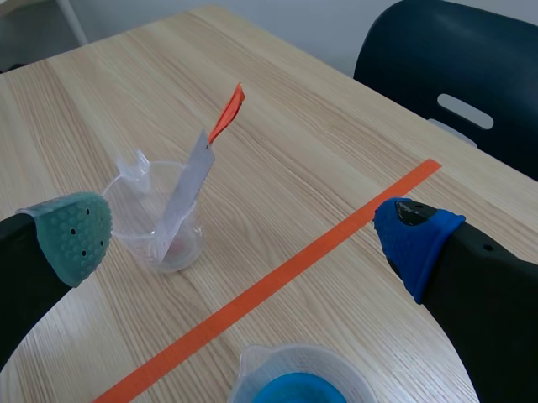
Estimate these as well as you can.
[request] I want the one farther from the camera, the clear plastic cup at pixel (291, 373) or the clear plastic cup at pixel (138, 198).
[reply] The clear plastic cup at pixel (138, 198).
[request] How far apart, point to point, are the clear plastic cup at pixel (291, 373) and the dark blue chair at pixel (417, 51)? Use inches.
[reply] 23 inches.
